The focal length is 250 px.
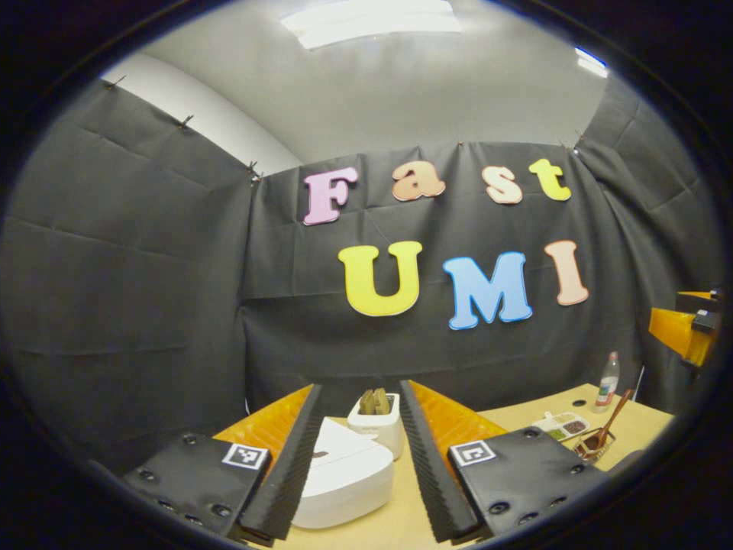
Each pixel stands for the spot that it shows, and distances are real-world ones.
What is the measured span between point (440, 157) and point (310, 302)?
1.062 metres

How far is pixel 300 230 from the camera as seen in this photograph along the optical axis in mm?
1199

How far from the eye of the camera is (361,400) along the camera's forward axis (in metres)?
0.631

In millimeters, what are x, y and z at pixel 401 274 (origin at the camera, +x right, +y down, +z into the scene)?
(142, -2, 989)

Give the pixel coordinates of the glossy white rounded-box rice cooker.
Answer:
(343,477)

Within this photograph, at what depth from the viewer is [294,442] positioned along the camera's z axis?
75 mm

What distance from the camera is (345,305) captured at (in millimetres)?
1016

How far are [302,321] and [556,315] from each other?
1.091 m

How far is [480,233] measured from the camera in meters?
0.950

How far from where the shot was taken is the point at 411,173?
1124mm

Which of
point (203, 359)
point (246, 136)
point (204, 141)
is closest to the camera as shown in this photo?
point (203, 359)

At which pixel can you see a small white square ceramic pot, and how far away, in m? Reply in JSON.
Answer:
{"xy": [378, 428], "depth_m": 0.496}

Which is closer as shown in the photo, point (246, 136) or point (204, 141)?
point (204, 141)

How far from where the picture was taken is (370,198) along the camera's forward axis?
114.5cm

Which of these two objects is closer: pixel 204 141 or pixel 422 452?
pixel 422 452

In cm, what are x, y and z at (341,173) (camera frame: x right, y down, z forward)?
(-13.2, -63.8, 123.1)

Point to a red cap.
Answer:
[614,357]

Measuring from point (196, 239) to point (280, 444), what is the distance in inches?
45.80

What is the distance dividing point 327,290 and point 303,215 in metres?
0.493

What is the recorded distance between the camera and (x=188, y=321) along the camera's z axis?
81.4 cm
